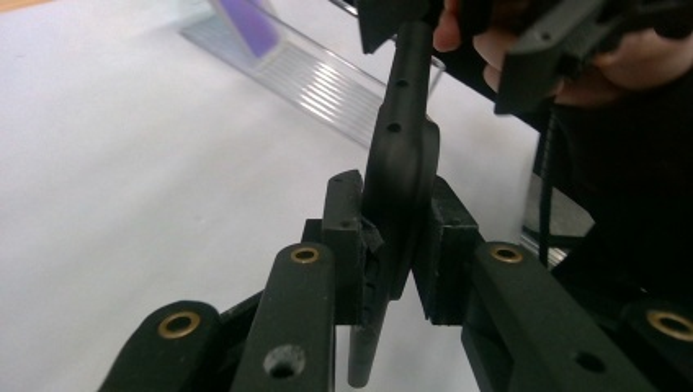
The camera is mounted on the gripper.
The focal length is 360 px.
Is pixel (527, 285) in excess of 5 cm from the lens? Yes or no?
Yes
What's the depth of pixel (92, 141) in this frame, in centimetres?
25.9
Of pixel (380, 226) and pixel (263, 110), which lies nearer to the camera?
pixel (380, 226)
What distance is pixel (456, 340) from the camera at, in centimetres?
27.1
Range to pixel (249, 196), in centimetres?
27.9
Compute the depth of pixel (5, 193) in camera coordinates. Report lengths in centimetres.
21.8
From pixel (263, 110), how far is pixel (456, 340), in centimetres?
26.2
